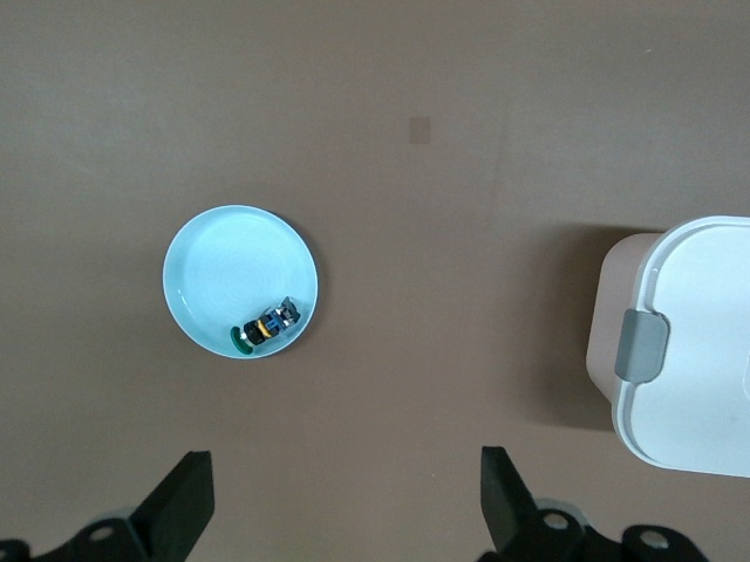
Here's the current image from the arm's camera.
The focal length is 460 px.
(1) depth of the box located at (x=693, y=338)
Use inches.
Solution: 15
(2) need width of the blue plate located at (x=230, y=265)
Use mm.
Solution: 186
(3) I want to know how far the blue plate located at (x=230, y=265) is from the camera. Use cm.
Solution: 55
